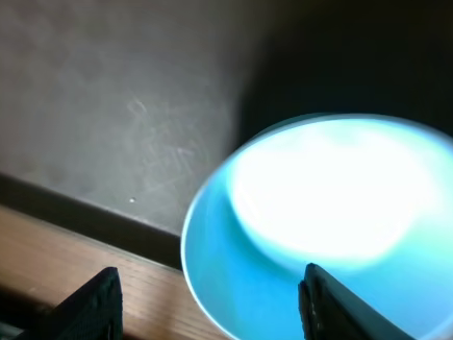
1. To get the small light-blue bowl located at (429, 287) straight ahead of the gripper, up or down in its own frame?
down
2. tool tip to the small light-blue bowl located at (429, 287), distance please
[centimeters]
11.6 cm
